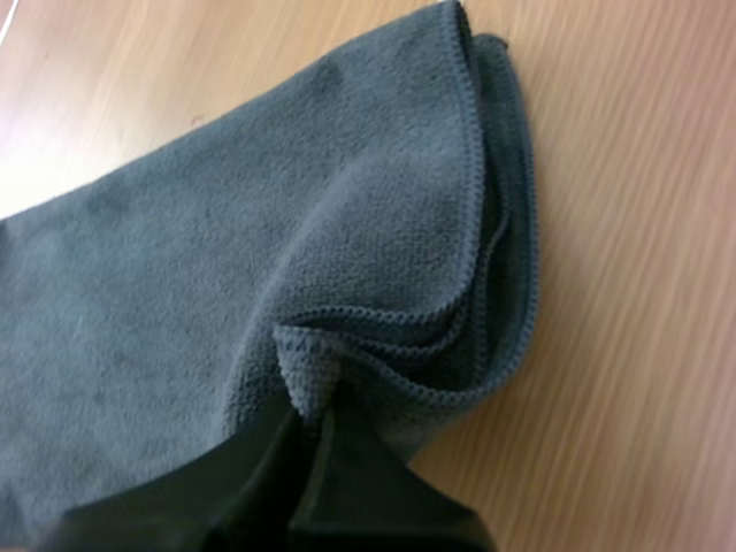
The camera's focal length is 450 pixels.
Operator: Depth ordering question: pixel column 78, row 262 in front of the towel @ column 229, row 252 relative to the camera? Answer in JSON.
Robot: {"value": false}
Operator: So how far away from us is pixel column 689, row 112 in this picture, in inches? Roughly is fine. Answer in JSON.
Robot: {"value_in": 5}
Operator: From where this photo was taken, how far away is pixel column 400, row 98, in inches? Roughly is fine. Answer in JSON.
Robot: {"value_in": 6}
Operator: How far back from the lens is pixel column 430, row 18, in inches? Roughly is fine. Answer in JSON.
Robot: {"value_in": 6}
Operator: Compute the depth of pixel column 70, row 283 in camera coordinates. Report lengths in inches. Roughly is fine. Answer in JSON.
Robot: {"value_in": 9}
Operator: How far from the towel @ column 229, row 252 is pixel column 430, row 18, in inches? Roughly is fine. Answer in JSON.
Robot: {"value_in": 5}
